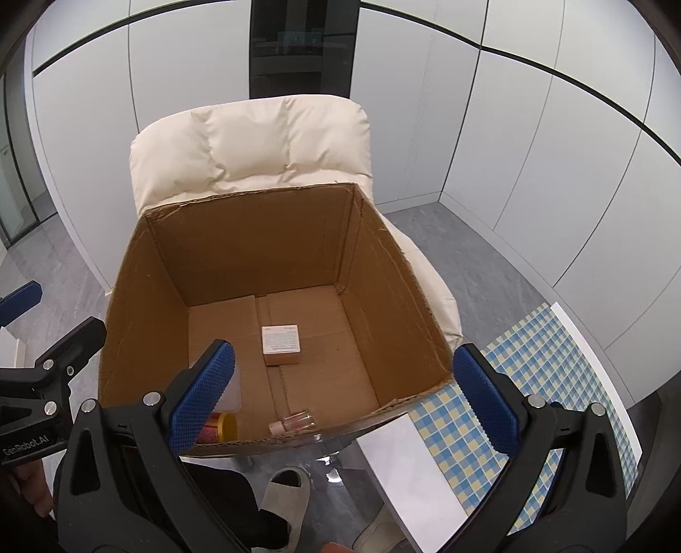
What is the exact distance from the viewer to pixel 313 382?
1.201 feet

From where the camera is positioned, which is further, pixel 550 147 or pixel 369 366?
pixel 550 147

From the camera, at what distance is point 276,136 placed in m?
0.475

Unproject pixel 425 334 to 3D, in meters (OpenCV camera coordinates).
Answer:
(0.079, 0.063, 0.234)

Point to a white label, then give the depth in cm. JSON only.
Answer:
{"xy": [281, 343], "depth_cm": 34.6}

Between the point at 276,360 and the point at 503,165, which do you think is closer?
the point at 276,360

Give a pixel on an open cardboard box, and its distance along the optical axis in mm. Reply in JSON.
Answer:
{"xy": [256, 238], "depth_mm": 358}

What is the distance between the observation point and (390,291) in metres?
0.301

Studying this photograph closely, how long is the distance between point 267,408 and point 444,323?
11.17 inches

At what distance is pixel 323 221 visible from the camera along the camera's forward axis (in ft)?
1.221

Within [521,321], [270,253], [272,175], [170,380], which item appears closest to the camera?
[170,380]

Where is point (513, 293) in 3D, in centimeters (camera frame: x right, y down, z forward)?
(84.7, 12.5, 109.1)

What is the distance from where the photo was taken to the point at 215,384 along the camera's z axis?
0.280 feet

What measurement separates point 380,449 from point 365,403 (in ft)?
0.290

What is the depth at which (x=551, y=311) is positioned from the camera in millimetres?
444

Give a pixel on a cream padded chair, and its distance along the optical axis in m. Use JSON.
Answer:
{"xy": [251, 145], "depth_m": 0.463}

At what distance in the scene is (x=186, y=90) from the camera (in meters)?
0.541

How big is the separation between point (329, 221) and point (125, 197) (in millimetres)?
785

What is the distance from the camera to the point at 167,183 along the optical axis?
1.293 feet

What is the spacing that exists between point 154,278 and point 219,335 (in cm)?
15.2
